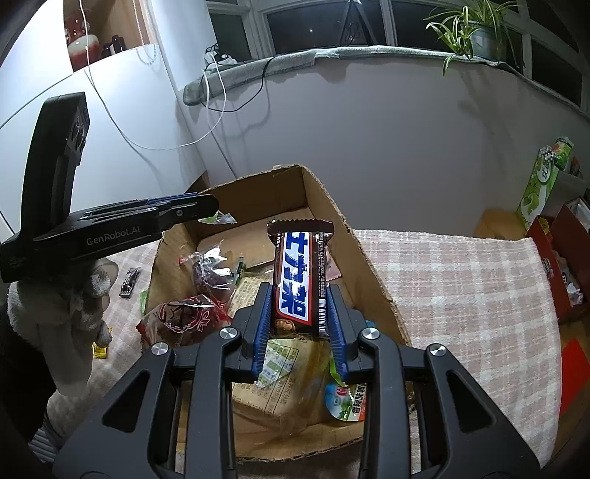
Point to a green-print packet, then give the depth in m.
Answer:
[280,365], 0.127 m

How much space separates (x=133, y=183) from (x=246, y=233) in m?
0.45

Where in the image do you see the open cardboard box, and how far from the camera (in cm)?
(325, 192), 20.4 cm

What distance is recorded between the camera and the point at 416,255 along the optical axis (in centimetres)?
20.9

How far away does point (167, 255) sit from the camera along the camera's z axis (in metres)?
0.21

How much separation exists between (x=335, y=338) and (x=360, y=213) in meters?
0.66

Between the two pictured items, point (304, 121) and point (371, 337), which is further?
point (304, 121)

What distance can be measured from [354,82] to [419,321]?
50.4 centimetres

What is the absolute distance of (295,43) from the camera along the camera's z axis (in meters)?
0.95

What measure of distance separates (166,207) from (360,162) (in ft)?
1.81

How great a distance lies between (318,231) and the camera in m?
0.13

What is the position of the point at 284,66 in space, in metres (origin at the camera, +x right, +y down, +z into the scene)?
(-0.029, -0.401, 0.442)

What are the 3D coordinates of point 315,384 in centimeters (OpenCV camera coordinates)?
(1.2, 9.5, 12.0)

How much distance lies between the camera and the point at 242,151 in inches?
26.15

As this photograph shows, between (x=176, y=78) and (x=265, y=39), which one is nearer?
(x=176, y=78)

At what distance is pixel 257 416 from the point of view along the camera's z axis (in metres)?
0.11

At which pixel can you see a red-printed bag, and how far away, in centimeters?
(184, 319), 12.8 centimeters

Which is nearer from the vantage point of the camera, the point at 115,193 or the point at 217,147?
the point at 115,193

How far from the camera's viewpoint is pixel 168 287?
0.612 ft

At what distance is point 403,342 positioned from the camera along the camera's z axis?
0.339 ft

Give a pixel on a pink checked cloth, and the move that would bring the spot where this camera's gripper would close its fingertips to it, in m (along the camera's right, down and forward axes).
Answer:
(461, 280), offset (0.160, 0.010, 0.046)
